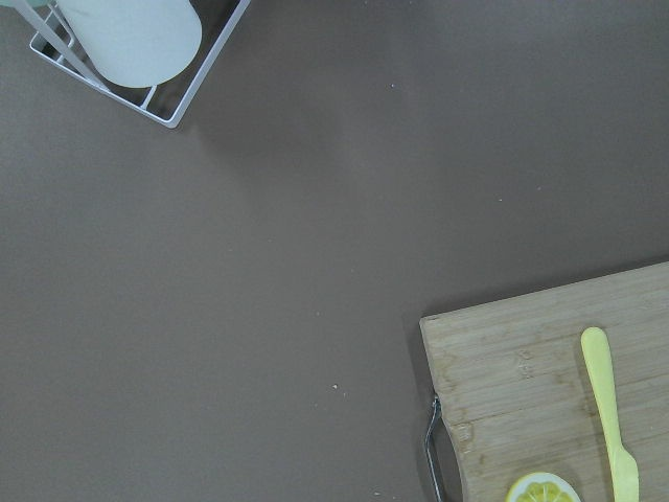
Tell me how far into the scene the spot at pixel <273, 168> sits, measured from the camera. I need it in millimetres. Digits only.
407

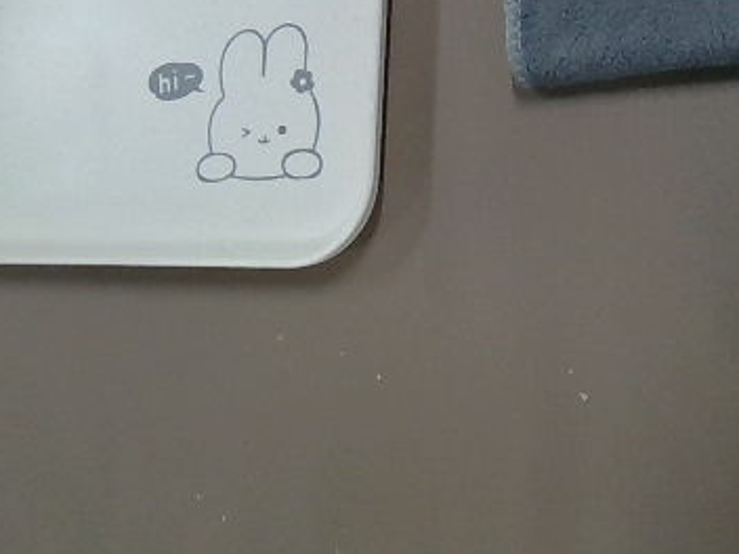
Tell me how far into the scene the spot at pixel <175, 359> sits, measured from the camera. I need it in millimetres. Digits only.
412

